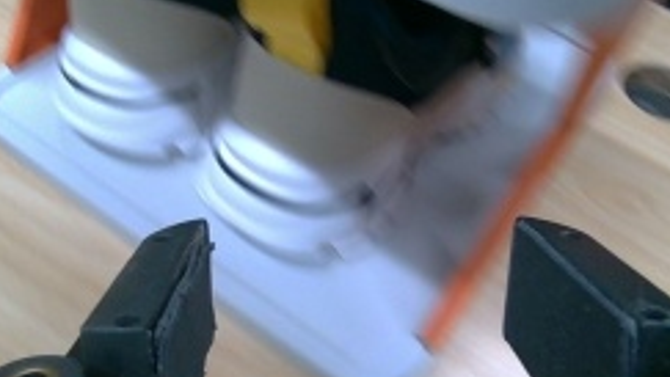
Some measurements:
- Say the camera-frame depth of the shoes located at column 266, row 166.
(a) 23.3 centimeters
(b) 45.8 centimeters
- (a) 23.3 centimeters
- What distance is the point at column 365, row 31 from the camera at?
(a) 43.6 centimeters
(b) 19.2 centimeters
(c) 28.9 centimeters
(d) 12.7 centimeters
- (b) 19.2 centimeters
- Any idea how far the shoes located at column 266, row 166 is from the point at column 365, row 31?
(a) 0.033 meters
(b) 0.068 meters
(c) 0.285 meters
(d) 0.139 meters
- (b) 0.068 meters
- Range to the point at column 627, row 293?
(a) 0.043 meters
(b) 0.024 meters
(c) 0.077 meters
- (c) 0.077 meters
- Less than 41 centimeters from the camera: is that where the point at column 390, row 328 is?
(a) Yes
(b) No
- (a) Yes
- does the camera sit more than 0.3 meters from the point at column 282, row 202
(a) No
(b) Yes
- (a) No
